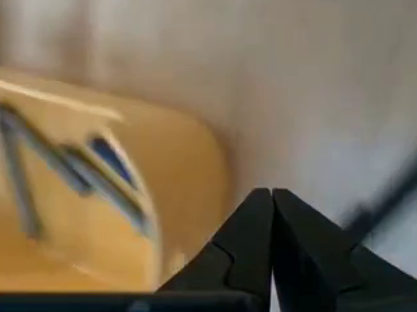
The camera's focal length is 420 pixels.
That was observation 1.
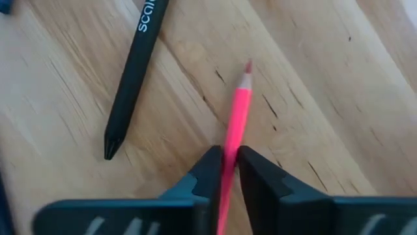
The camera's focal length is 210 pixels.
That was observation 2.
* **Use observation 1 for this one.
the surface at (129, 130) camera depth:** 6.7 inches
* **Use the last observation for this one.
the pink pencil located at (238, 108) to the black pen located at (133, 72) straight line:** 2.1 inches
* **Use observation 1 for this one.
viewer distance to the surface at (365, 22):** 6.4 inches
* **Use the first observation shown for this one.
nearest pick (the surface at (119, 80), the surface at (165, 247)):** The surface at (165, 247)
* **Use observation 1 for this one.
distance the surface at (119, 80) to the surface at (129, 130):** 2.8 inches
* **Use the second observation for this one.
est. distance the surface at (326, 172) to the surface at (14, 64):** 6.7 inches
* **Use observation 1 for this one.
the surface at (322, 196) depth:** 7.6 inches
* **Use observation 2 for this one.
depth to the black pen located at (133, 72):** 3.9 inches
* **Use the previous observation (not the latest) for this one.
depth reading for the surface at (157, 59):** 8.6 inches
